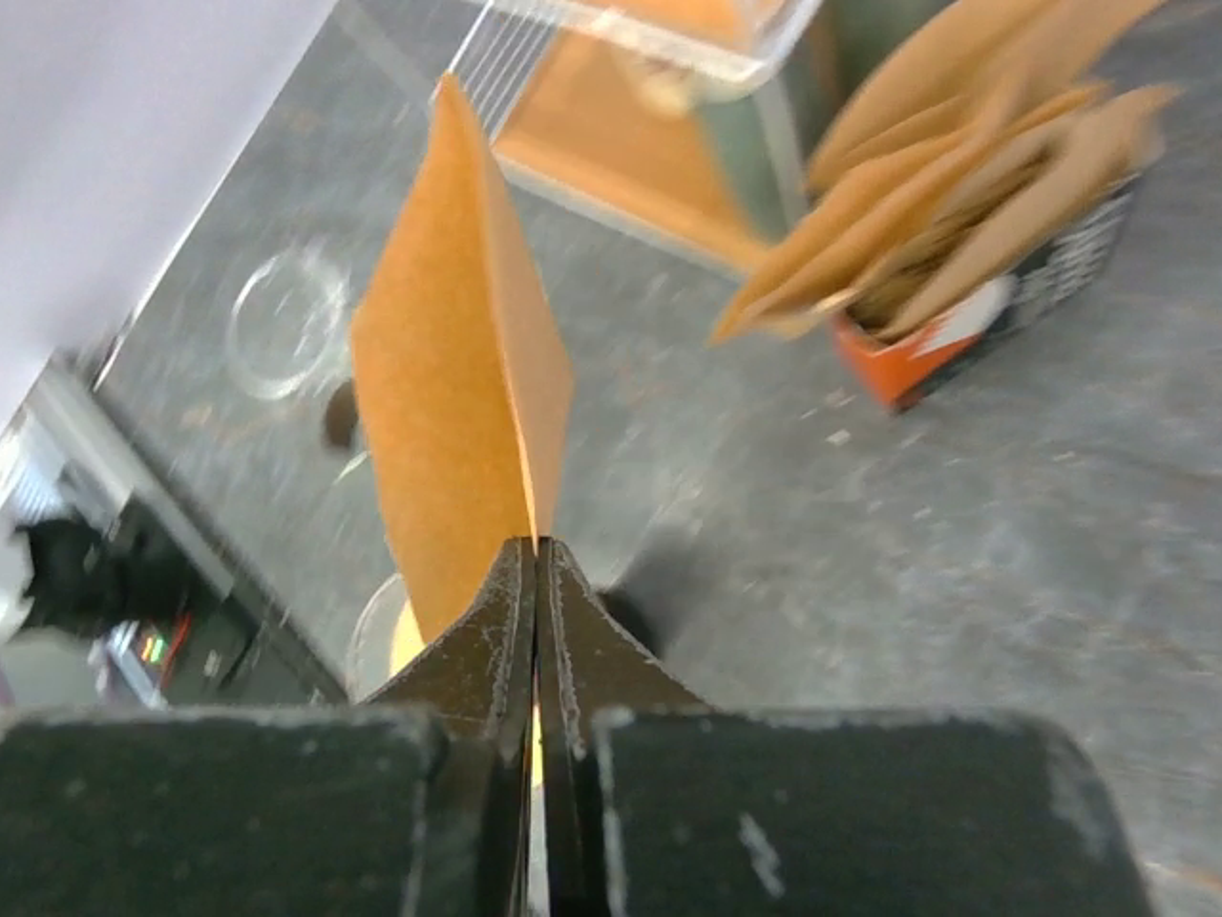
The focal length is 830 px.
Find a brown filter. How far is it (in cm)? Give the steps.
Pixel: (463, 367)
Endpoints: (356, 376), (555, 333)
Span in pixels = sqrt((555 - 356)^2 + (376 - 333)^2) = 204 px
True span: about 3.4 cm
Distance = focal length * true span / span in pixels = 830 * 3.4 / 204 = 13.8 cm
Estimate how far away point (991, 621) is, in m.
0.45
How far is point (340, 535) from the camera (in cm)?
64.4
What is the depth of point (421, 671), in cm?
8.7
